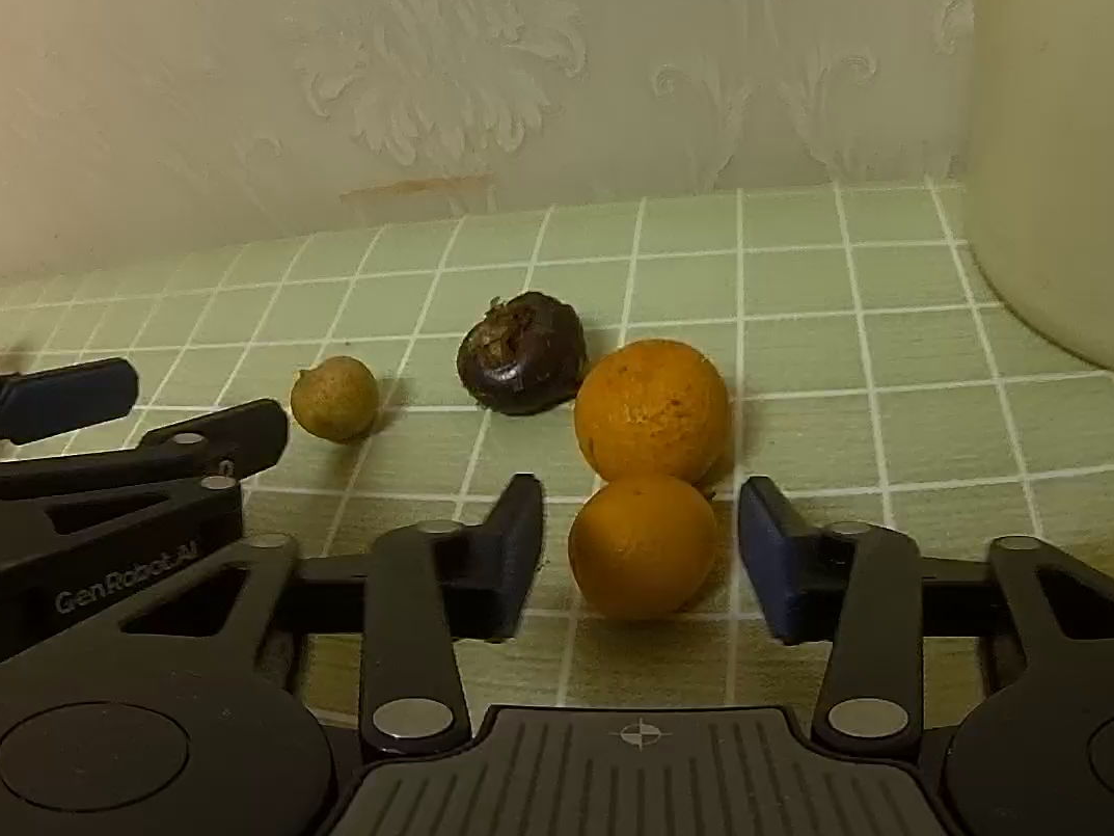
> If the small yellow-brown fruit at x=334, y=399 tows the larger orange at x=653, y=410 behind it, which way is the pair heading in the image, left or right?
Left.
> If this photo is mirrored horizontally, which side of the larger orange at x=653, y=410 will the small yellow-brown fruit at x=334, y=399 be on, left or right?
Right.
